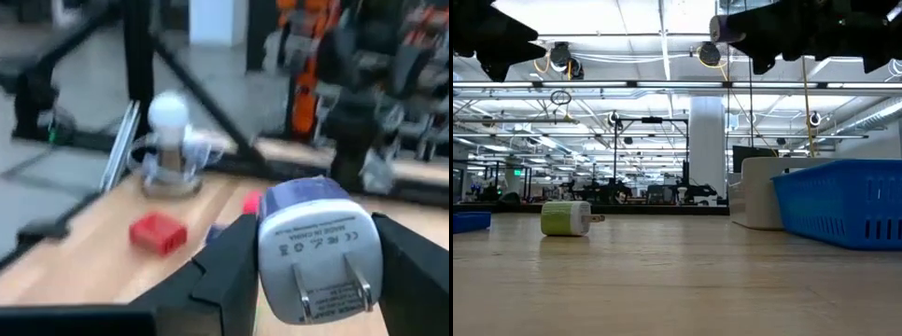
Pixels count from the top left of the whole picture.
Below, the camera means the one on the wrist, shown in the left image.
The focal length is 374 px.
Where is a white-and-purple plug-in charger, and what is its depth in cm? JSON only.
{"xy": [312, 238], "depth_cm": 8.7}
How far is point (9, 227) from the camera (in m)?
1.771
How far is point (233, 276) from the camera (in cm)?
6.8
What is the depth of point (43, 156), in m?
2.501
